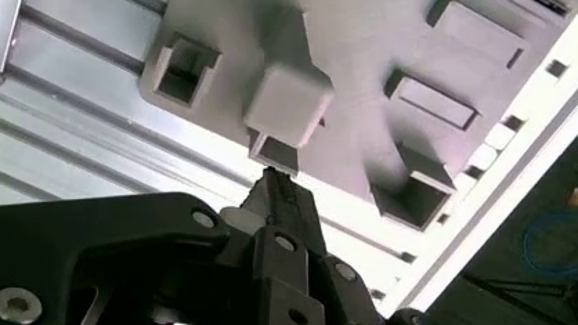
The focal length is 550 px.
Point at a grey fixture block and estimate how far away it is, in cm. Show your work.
Pixel: (405, 90)
Edge pixels: (389, 83), (471, 124)
Apparent size = √((471 - 389)² + (124 - 83)²) = 92 px
Real size ≈ 5.9 cm
Distance from the camera = focal length × real size / apparent size = 550 × 5.9 / 92 = 35.3 cm
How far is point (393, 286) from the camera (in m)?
0.430
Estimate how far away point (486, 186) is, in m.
0.379
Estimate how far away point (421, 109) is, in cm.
33.5
